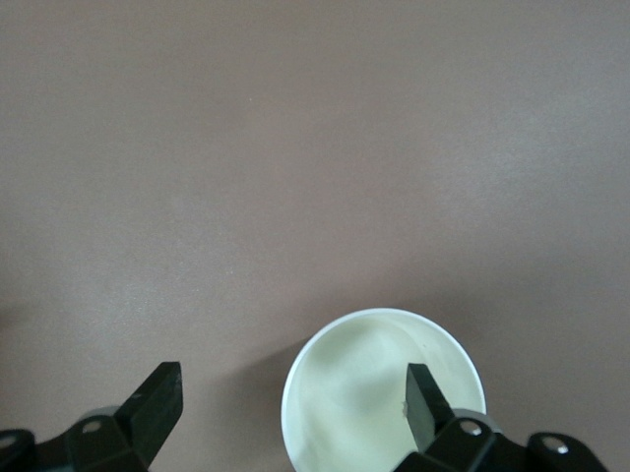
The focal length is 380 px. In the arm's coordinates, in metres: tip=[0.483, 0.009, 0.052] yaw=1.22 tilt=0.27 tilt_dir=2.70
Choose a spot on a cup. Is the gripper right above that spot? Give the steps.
Cup: pixel (363, 393)
Spot straight below the gripper: (294, 384)
Error right in the image ≈ 0.038 m
Error up in the image ≈ -0.016 m
Image right, in the arm's axes = (cos(yaw), sin(yaw)) = (cos(1.22), sin(1.22)) = (0.344, 0.939)
Image up, in the arm's axes = (-sin(yaw), cos(yaw)) = (-0.939, 0.344)
Move = error right × image right + error up × image up = 0.038 × (0.344, 0.939) + (-0.016) × (-0.939, 0.344) = (0.028, 0.030) m
Goal = tip + move = (0.483, 0.009) + (0.028, 0.030) = (0.511, 0.039) m
Distance to move = √(0.028² + 0.030²) = 0.041 m
Lined up (within 0.02 m)? 0.041 ≥ 0.02, so no
